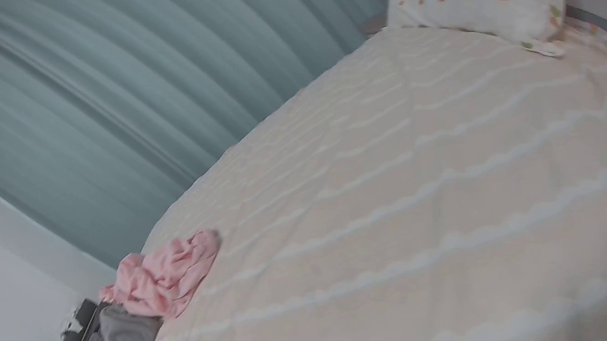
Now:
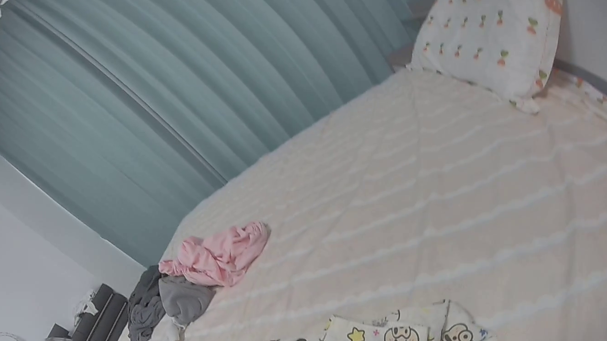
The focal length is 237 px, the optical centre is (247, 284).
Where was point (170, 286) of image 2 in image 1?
[108, 320]
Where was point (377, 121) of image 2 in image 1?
[352, 86]
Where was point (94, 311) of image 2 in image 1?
[79, 328]
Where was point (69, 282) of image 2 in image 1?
[50, 301]
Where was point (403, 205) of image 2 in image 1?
[398, 192]
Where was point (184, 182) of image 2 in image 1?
[154, 186]
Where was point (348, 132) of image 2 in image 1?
[317, 106]
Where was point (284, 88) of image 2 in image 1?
[249, 70]
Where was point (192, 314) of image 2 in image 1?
out of view
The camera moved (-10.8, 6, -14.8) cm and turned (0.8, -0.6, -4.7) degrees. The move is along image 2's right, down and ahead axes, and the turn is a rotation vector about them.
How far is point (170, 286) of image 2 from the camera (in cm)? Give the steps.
Same point in image 1: (108, 320)
Lens distortion: too large to triangulate
Depth by eye ≈ 65.4 cm
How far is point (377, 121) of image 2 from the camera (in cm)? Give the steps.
Same point in image 1: (352, 86)
Lens distortion: too large to triangulate
Depth by eye ≈ 58.9 cm
